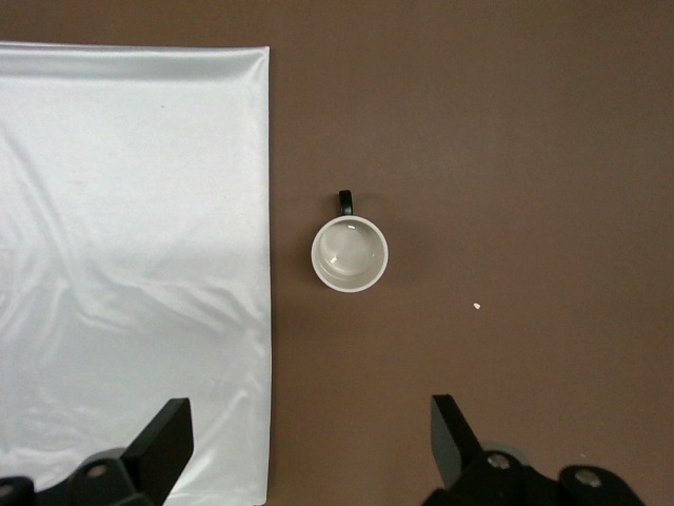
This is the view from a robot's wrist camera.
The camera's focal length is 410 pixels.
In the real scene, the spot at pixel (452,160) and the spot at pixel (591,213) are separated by 21.1 centimetres, point to point.
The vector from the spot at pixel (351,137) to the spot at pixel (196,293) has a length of 31.6 centimetres.
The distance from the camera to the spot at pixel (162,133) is 56.5 centimetres.
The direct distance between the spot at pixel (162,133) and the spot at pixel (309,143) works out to 20.5 centimetres.
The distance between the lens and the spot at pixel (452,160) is 56.4 centimetres.
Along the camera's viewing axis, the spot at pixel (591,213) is 57.0 centimetres out.
